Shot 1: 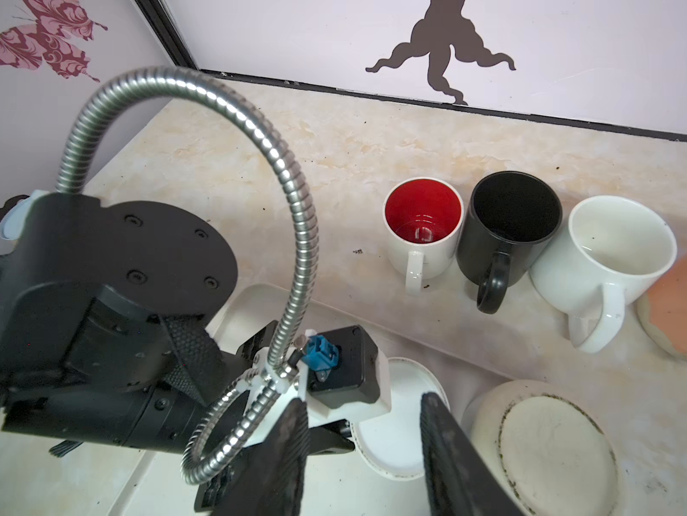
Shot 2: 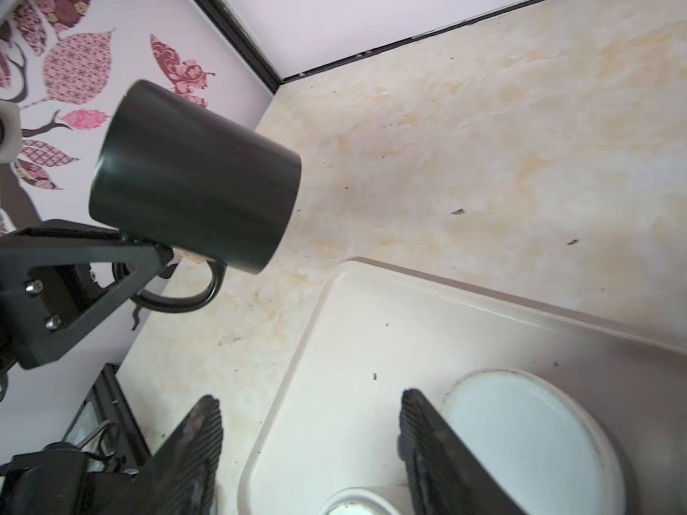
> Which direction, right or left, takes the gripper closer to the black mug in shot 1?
right
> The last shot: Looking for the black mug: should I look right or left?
left
